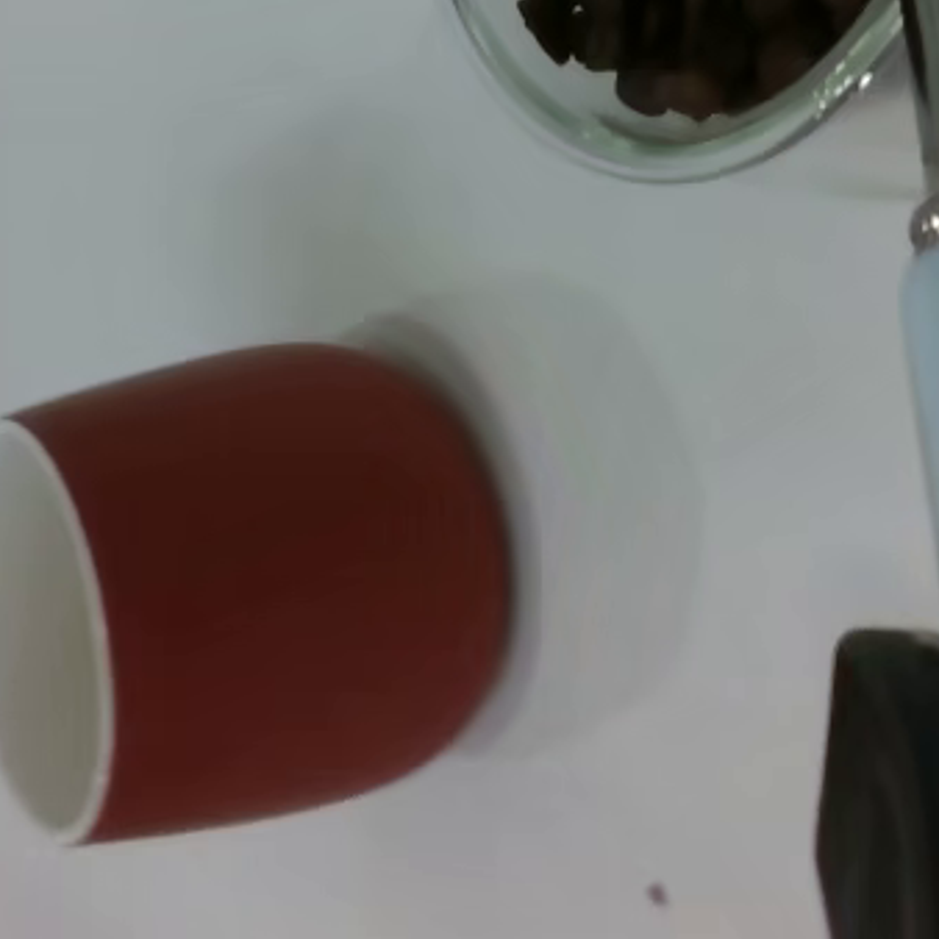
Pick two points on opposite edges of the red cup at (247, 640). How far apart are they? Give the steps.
Physical span: about 8.7 cm
Edges: (186, 364), (285, 811)
Span in pixels = sqrt((285 - 186)^2 + (811 - 364)^2) = 458 px
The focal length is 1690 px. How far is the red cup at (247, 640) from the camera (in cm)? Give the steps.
Distance = focal length * physical span / span in pixels = 1690 * 8.7 / 458 = 32.1 cm
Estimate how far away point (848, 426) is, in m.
0.260
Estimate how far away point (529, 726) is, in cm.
33.5
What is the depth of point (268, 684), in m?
0.299
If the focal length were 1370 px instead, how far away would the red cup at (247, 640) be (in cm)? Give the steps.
Distance = focal length * physical span / span in pixels = 1370 * 8.7 / 458 = 26.0 cm
